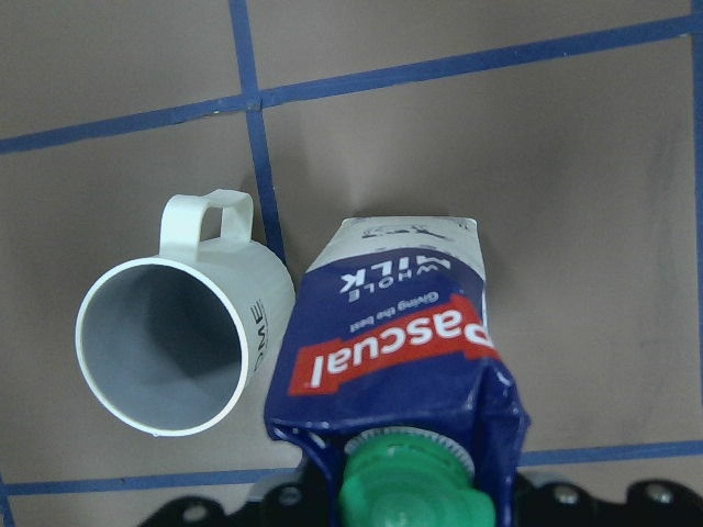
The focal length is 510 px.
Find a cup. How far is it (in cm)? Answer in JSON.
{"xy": [179, 324], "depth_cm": 30.5}
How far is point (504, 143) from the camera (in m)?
0.282
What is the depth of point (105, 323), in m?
0.244
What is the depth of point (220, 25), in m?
0.289
